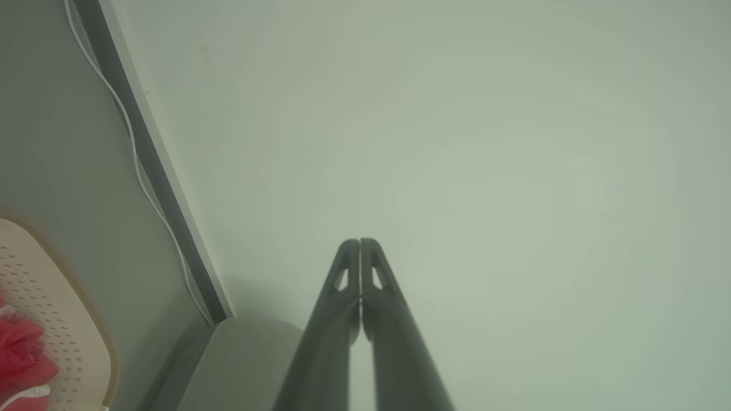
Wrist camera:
Question: Are the camera and the point at (354, 62) separated by more than 33 cm? Return a boolean.
Answer: True

Question: Are the camera and the basket located at (58, 314) separated by more than 70 cm? Return a boolean.
Answer: False

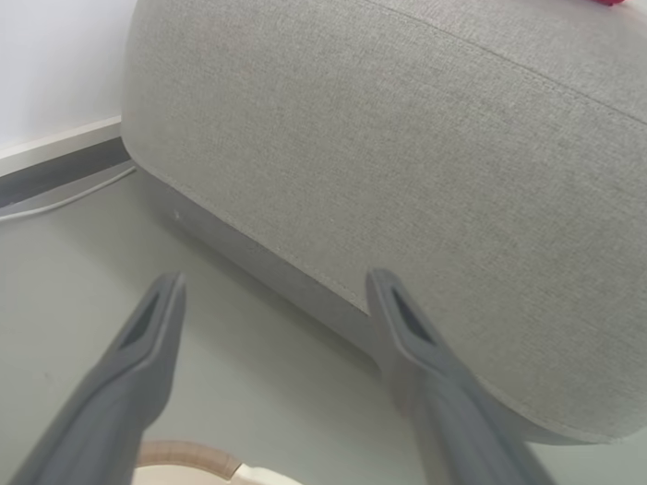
Question: Are the camera and the grey seat located at (477, 131) separated by more than 60 cm? Return a boolean.
Answer: False

Question: Are the camera and the point at (49, 455) separated by more than 9.9 cm? Return a boolean.
Answer: False

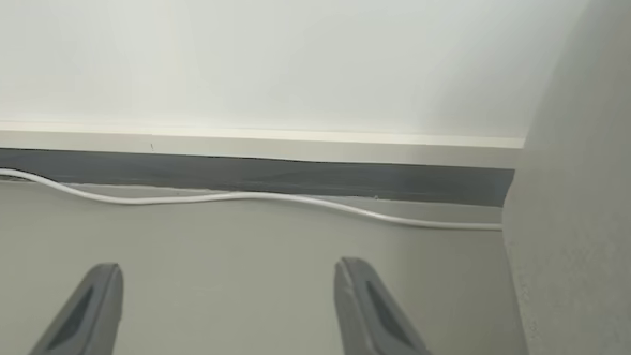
Question: Are the camera and the point at (153, 203) separated by more than 20 cm? Return a boolean.
Answer: True

Question: Are the camera and the point at (204, 299) separated by more than 20 cm? Return a boolean.
Answer: True

